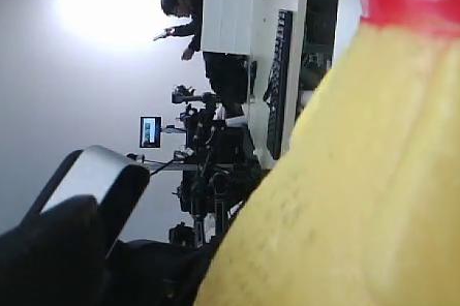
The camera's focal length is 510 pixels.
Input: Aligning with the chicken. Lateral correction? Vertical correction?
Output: Right: 1.4 centimetres; up: 2.7 centimetres
